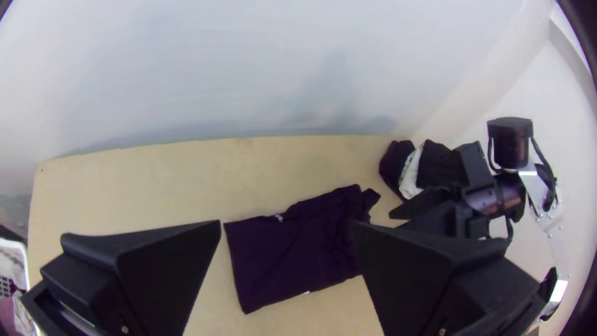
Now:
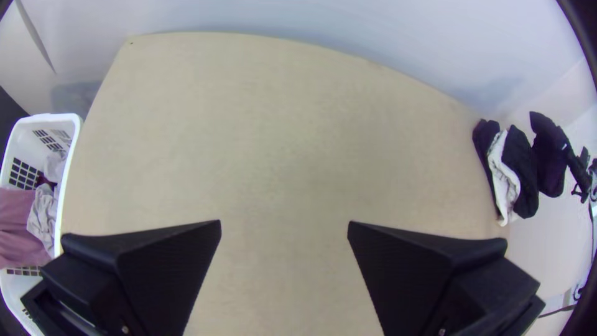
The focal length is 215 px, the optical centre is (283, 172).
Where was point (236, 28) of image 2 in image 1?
[113, 145]
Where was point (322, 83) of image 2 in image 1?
[185, 190]
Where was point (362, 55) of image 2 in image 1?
[232, 136]
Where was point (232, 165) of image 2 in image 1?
hidden
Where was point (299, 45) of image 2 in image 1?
[165, 151]
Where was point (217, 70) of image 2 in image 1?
[102, 199]
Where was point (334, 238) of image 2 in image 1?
[217, 328]
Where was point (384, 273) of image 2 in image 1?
on the gripper
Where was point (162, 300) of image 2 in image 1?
on the gripper
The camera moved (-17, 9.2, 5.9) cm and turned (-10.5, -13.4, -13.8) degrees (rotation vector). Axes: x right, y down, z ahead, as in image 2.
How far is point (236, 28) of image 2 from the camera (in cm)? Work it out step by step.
Same point in image 1: (113, 145)
Lens distortion: too large to triangulate
Estimated depth ≈ 38.5 cm
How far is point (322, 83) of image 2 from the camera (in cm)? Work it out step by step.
Same point in image 1: (185, 190)
Lens distortion: too large to triangulate
Estimated depth ≈ 37.8 cm
